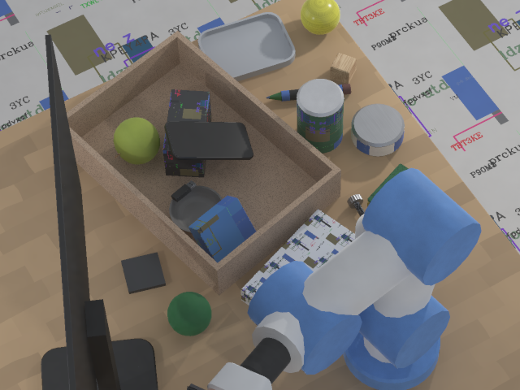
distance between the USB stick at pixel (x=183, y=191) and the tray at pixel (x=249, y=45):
33 centimetres.
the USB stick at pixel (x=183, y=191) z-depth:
275 centimetres.
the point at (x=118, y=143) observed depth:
278 centimetres.
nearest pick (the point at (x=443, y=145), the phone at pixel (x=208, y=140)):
The phone at pixel (x=208, y=140).
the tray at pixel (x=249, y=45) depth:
294 centimetres.
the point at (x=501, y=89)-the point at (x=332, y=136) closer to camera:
The point at (x=332, y=136).
